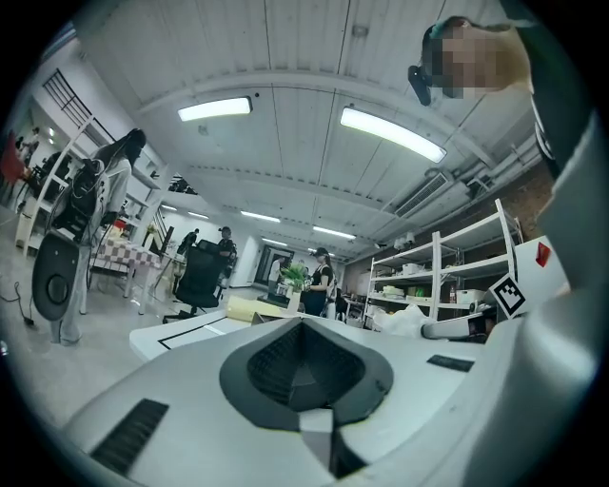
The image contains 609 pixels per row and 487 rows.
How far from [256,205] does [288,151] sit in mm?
2609

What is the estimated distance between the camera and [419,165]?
172.7cm

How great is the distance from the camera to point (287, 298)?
2068 mm

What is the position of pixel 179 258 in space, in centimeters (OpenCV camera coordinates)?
(-259.9, 33.0, 241.7)

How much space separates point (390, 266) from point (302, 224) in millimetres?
2956

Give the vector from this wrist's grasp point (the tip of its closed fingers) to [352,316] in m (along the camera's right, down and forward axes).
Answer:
(1.525, 2.334, 4.104)

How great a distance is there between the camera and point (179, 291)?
1.389 m

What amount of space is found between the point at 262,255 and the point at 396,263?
4.206 metres

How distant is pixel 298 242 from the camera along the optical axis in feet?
16.003

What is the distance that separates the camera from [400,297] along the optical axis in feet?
7.523

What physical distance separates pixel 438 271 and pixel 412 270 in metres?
0.662

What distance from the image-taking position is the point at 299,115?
1.570m

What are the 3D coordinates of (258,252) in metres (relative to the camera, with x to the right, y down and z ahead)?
(-1.675, 0.367, 5.026)

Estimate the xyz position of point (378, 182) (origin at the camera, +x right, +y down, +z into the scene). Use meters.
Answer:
(1.343, -1.107, 2.360)

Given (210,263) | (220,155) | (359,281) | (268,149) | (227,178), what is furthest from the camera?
(359,281)

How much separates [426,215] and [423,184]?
663 millimetres

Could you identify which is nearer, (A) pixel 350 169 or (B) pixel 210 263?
(B) pixel 210 263

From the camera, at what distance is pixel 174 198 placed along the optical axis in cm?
423.0

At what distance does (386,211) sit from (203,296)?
359.2 cm

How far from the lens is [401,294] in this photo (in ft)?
7.785

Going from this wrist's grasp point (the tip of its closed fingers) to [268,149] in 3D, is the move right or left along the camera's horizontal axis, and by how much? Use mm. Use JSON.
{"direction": "left", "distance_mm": 649}

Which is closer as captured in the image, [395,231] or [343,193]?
[343,193]

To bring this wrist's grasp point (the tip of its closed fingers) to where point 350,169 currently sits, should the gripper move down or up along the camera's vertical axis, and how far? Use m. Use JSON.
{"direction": "up", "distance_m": 1.323}

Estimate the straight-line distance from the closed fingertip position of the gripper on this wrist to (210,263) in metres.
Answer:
2.214

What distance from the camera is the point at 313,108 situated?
1.440 meters

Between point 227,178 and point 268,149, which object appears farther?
point 227,178

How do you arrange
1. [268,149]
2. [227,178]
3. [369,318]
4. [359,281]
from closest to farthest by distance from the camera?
[268,149], [227,178], [369,318], [359,281]
